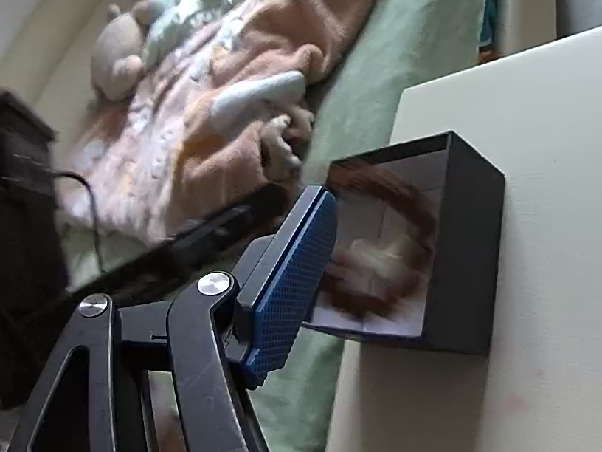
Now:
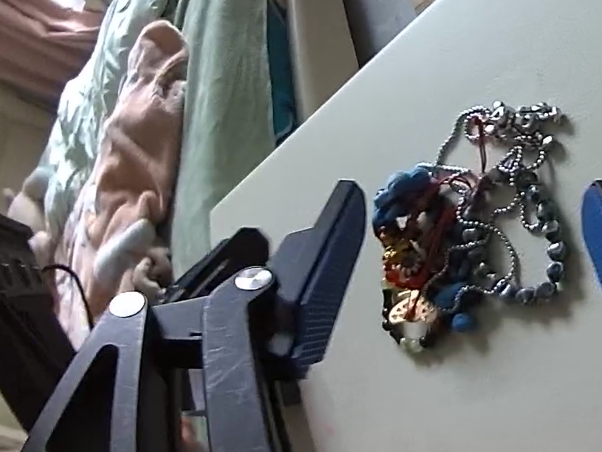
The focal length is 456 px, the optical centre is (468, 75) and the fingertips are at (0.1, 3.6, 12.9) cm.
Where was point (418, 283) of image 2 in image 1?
out of view
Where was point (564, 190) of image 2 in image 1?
out of view
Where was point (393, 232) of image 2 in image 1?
out of view
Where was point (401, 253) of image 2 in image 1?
out of view
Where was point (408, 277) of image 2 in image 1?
out of view
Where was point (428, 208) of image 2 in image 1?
out of view
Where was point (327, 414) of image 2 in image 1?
[524, 382]
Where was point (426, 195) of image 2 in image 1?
out of view
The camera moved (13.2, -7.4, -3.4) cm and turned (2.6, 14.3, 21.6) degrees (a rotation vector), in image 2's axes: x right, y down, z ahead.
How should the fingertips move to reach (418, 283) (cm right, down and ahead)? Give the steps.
In image 1: out of view, so can't triangulate
Depth ≈ 21.7 cm
Right of the camera ≈ -2.6 cm
Down from the camera ≈ 10.7 cm
From the fingertips = (right, down, depth) - fingertips = (-2.6, 10.7, 21.7) - (0.1, 3.6, 12.9) = (-2.7, 7.1, 8.8) cm
If I closed now, would that point be between the fingertips? no
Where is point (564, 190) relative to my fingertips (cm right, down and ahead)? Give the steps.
In image 1: out of view, so can't triangulate
Depth ≈ 20.4 cm
Right of the camera ≈ 4.5 cm
Down from the camera ≈ 5.4 cm
From the fingertips = (right, down, depth) - fingertips = (4.5, 5.4, 20.4) - (0.1, 3.6, 12.9) = (4.4, 1.8, 7.5) cm
If I closed now, would that point be between the fingertips? no
